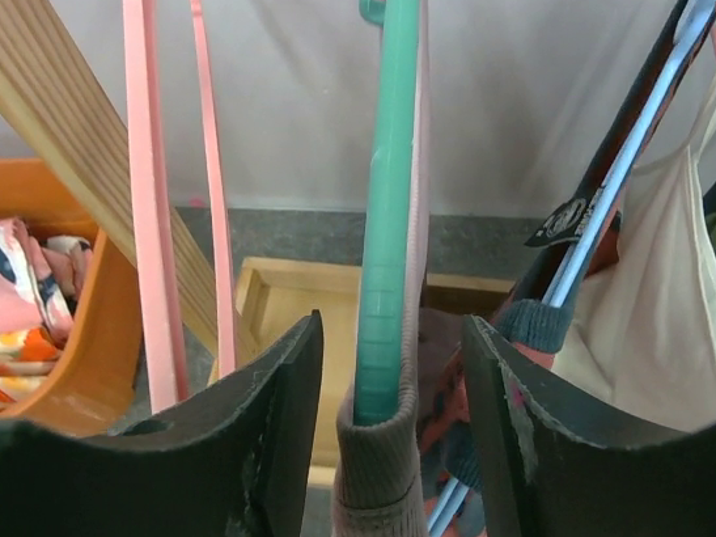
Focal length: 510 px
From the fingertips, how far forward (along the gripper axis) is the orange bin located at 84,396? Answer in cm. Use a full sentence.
Along the gripper's pointing direction, the orange bin located at 84,396 lies ahead of the fingertips by 12.6 centimeters.
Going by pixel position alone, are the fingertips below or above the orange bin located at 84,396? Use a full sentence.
In the picture, the fingertips are above the orange bin located at 84,396.
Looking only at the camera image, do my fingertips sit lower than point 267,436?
No.
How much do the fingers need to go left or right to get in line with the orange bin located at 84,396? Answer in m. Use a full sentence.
The left/right displacement of the orange bin located at 84,396 relative to the tool tip is 0.289 meters to the left.
